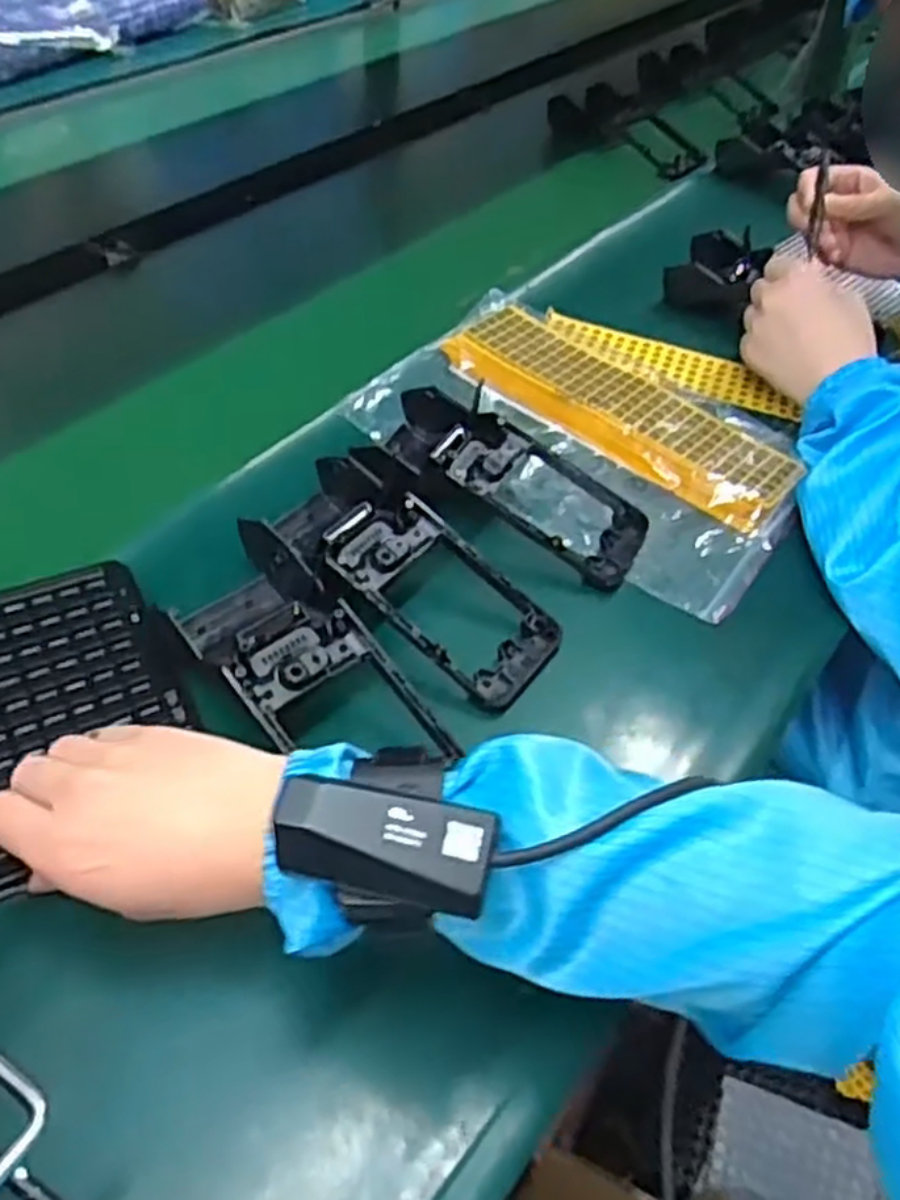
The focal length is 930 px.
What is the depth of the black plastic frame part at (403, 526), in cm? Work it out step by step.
Endpoints: (317, 464), (537, 678)
Physical size ≈ 17.4 cm
Size in pixels = √((537 − 317)² + (678 − 464)²) = 307 px
Depth = focal length × physical size ÷ size in pixels = 930 × 17.4 ÷ 307 = 52.7 cm
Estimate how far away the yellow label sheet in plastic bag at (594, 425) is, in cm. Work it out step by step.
Endpoints: (384, 372), (767, 562)
Physical size ≈ 29.0 cm
Size in pixels = √((767 − 384)² + (562 − 372)²) = 428 px
Depth = focal length × physical size ÷ size in pixels = 930 × 29.0 ÷ 428 = 63.0 cm
